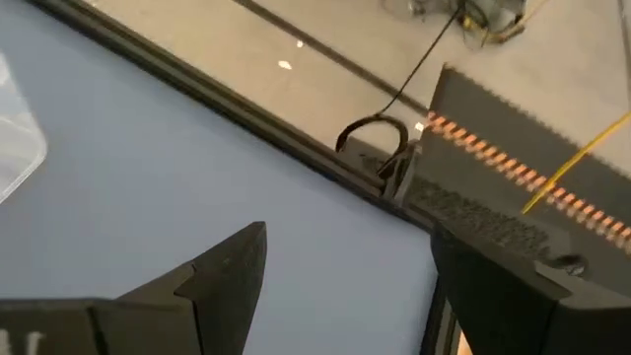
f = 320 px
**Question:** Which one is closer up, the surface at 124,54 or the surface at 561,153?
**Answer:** surface at 124,54

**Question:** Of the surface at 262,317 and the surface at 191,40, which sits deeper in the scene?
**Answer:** surface at 191,40

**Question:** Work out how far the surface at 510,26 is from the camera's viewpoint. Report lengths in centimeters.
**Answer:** 228

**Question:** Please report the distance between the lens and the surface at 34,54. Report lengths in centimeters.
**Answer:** 26

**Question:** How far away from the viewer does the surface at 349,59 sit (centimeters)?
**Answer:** 170

